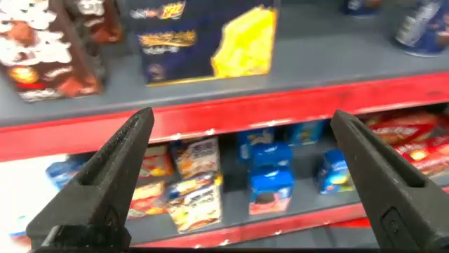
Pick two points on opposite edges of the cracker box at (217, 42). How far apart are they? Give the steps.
Physical size ≈ 15.5 cm
Edges: (138, 42), (273, 42)
Apparent size = 273 - 138 = 135 px
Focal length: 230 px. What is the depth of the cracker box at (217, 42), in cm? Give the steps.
Distance from the camera = focal length * physical size / apparent size = 230 * 15.5 / 135 = 26.4 cm
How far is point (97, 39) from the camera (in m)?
0.37
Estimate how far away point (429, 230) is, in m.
0.07
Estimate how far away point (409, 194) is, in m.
0.07
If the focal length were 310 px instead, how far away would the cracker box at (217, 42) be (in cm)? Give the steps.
Distance from the camera = focal length * physical size / apparent size = 310 * 15.5 / 135 = 35.6 cm
